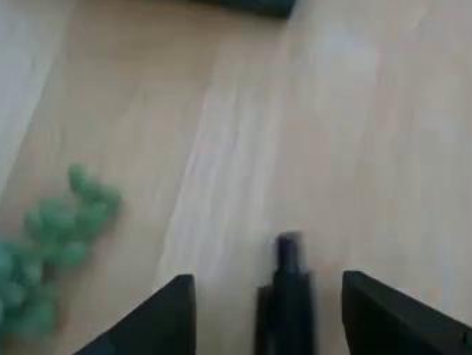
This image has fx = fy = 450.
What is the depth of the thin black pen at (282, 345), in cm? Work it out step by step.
True size ≈ 1.4 cm
Opposite edges: (254, 347), (314, 343)
Size in the image = √((314 − 254)² + (347 − 343)²) = 60 px
Distance = focal length × true size ÷ size in the image = 450 × 1.4 ÷ 60 = 10.5 cm
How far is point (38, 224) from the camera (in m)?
0.112
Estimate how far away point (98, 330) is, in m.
0.113
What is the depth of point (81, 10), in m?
0.139
